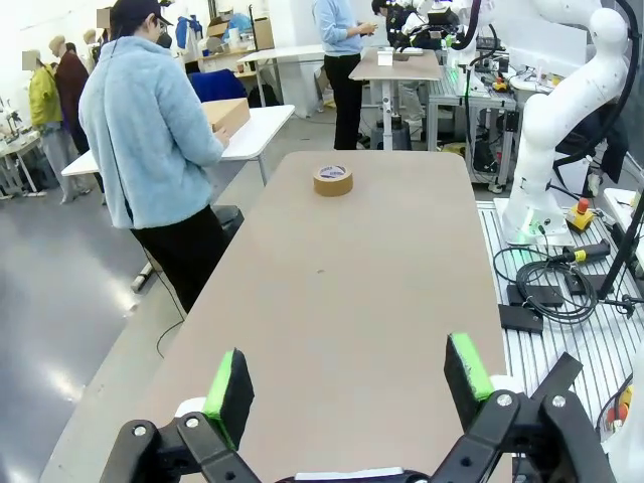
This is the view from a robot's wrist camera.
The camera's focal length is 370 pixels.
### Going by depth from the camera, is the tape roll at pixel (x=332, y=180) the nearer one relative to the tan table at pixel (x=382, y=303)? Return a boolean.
False

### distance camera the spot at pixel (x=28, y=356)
Maybe 1703 millimeters.

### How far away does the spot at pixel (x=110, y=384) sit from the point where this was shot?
1543 millimeters from the camera.

